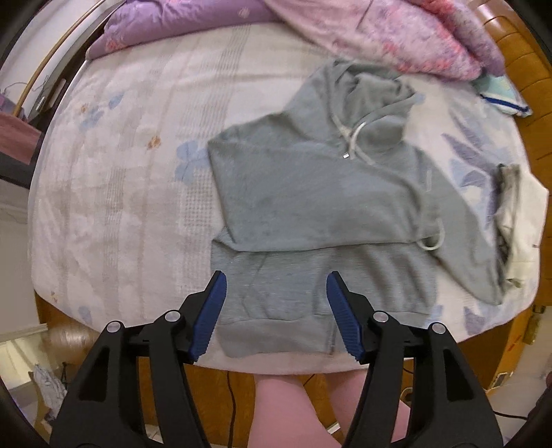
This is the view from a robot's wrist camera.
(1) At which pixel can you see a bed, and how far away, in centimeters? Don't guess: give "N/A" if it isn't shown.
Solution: (138, 172), 36.8 cm
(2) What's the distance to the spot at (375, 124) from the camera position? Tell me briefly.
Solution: Roughly 36.1 cm from the viewpoint.
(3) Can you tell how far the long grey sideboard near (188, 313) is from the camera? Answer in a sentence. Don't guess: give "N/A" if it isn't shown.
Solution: N/A
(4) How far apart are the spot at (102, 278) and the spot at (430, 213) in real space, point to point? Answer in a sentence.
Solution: It comes to 72.0 cm.
